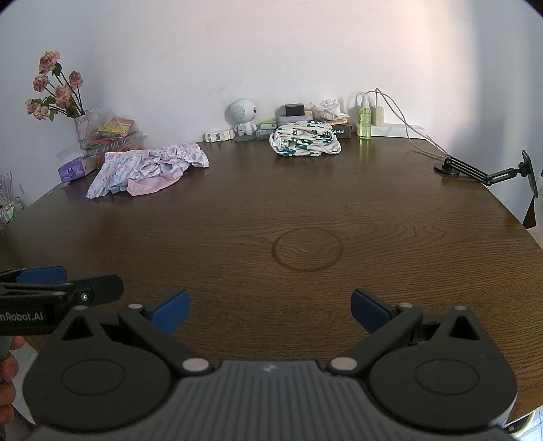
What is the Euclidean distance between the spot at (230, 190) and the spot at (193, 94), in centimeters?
54.5
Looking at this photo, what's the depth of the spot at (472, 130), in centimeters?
59.6
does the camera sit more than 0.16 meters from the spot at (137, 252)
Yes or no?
Yes
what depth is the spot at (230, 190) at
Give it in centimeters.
42.6
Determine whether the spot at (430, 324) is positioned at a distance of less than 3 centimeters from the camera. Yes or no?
No
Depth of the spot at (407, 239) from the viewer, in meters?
0.262
